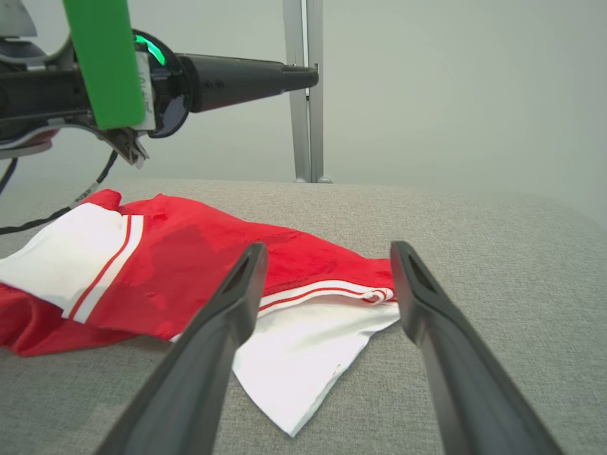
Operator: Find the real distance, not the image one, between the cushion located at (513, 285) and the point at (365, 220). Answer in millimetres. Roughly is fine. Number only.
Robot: 158
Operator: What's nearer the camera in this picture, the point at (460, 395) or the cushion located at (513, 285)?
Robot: point at (460, 395)
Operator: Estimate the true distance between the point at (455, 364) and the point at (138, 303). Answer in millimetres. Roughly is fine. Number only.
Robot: 236
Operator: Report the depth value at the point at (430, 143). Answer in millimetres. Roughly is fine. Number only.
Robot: 689
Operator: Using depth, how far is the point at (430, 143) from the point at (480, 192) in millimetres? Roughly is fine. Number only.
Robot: 304
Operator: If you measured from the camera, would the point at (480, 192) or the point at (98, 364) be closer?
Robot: point at (98, 364)
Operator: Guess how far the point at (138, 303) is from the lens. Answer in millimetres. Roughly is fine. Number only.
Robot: 239
